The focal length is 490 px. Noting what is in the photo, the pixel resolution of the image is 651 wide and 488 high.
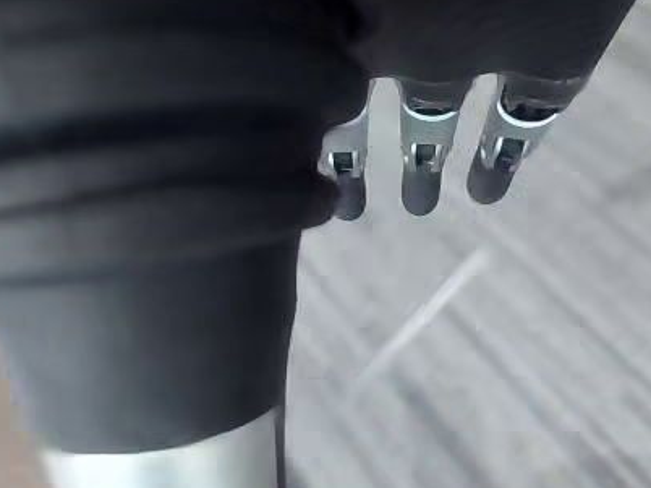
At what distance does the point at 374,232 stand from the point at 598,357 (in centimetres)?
36.4

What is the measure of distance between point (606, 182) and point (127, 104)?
25.80 inches

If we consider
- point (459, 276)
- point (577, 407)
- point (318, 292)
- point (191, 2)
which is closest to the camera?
point (191, 2)

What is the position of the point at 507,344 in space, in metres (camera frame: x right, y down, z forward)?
(0.236, 0.129, 0.610)

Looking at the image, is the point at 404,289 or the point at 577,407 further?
the point at 404,289

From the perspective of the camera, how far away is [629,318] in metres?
0.538

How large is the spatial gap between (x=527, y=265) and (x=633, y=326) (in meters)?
0.145

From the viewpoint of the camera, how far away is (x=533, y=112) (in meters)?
0.136

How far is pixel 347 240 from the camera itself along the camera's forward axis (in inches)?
31.43

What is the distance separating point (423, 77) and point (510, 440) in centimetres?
59.7

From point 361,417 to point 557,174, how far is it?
432mm

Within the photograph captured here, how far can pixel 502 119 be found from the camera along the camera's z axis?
0.145 metres

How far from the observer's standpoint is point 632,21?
0.622m

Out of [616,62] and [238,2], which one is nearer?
[238,2]

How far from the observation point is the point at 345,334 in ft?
2.488

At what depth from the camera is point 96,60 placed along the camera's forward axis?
0.045 metres

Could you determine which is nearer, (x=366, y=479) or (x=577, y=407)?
(x=577, y=407)

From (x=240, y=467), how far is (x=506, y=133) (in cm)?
13.3

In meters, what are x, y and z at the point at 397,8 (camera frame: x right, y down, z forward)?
(0.010, -0.032, 0.072)

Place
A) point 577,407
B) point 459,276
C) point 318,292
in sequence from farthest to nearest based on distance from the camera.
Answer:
point 318,292, point 459,276, point 577,407

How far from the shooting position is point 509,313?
619mm

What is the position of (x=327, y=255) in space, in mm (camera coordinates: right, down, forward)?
(4, 20, 814)

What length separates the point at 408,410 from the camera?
26.25 inches
